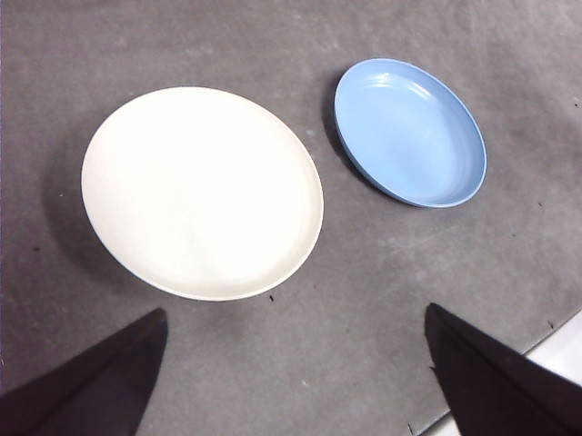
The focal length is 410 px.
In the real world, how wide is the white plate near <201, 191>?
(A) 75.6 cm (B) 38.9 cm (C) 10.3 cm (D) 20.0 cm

D

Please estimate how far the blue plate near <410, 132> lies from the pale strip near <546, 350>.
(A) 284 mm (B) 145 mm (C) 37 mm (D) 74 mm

A

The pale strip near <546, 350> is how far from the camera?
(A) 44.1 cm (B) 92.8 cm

A

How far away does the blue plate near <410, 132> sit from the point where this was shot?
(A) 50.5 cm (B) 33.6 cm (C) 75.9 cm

A

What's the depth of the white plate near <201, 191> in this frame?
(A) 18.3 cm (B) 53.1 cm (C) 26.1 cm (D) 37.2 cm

D

